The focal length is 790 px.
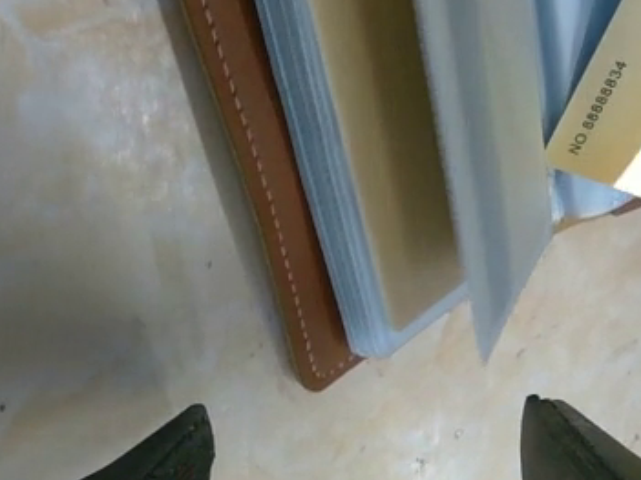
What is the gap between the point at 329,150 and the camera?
14.8 centimetres

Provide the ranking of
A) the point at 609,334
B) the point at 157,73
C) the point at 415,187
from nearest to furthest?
1. the point at 157,73
2. the point at 415,187
3. the point at 609,334

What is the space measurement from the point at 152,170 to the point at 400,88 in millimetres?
49

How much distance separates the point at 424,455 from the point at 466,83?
0.105 metres

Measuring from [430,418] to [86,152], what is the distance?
0.113 m

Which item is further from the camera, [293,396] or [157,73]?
[293,396]

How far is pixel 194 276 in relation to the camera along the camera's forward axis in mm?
154

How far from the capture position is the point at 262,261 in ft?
0.531

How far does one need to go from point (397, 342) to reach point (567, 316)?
0.265 feet

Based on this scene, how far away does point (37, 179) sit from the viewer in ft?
0.437

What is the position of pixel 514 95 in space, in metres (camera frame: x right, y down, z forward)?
(0.040, -0.029, 0.163)

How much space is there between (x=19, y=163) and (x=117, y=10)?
1.16 inches

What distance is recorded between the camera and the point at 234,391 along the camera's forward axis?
16.6 centimetres

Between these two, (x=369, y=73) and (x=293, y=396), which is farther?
(x=293, y=396)

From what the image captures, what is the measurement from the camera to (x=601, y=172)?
0.621 ft

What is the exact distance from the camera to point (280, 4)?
13.7 centimetres

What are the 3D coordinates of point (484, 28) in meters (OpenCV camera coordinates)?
(0.031, -0.040, 0.151)

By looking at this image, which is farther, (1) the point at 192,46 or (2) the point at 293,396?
(2) the point at 293,396

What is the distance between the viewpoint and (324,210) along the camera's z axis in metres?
0.155

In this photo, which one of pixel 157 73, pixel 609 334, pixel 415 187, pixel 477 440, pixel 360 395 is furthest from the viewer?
pixel 609 334

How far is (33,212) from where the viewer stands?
13.4 centimetres

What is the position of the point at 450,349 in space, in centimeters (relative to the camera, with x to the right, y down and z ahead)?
(3.4, 2.8, 20.1)
